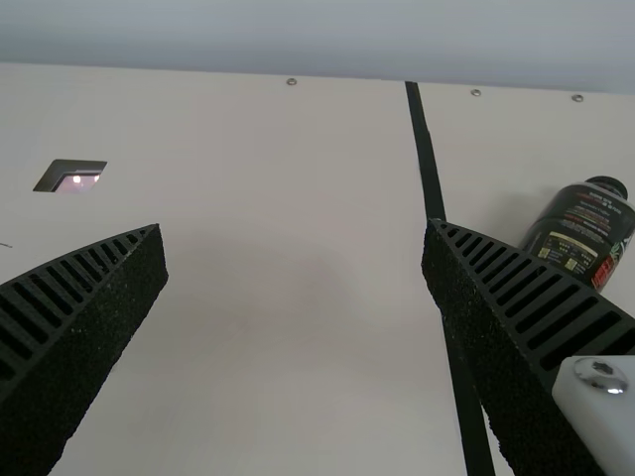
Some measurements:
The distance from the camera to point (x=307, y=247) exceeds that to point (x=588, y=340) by 29.8 centimetres.
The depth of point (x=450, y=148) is 46.2 centimetres.
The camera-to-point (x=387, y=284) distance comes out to 34.6 centimetres.
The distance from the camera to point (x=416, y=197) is 41.1 centimetres.
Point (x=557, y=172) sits 44.2 centimetres from the camera.
